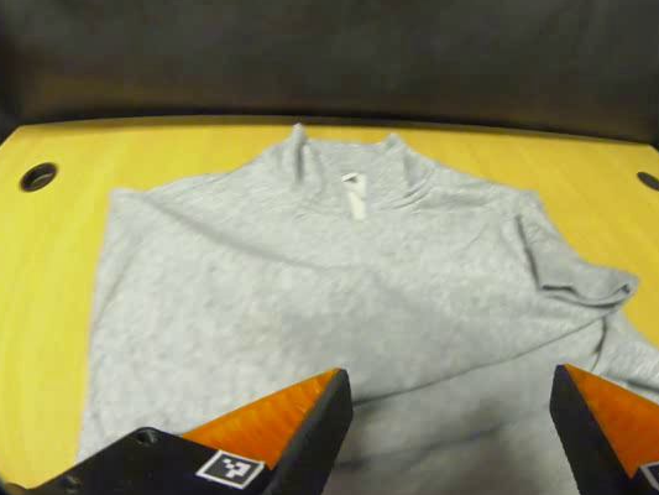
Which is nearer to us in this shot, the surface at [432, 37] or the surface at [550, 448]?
The surface at [550, 448].
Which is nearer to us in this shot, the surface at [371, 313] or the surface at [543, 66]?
The surface at [371, 313].
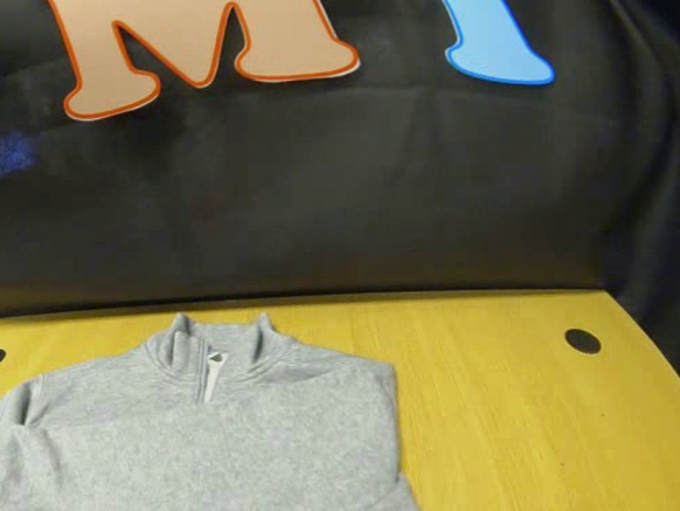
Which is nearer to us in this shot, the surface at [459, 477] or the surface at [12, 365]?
The surface at [459, 477].
